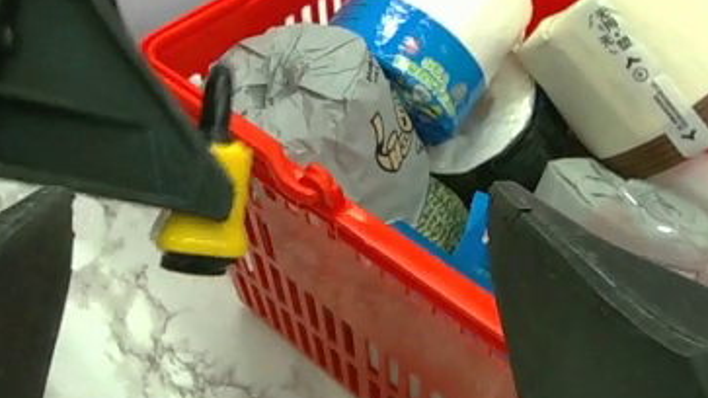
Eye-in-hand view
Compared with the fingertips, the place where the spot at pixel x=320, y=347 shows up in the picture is lower.
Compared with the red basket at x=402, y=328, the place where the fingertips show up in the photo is higher.
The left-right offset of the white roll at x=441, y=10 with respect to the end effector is 0.088m right.
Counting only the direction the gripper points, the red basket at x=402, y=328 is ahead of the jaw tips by 0.082m.
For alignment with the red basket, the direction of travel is right.
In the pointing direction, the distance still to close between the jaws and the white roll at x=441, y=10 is 0.260m.
